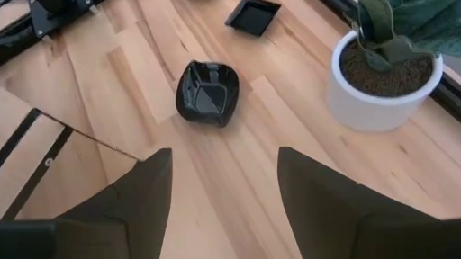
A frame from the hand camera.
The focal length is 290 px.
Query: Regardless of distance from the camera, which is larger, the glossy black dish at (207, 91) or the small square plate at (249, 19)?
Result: glossy black dish
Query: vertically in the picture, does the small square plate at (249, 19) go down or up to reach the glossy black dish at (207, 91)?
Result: down
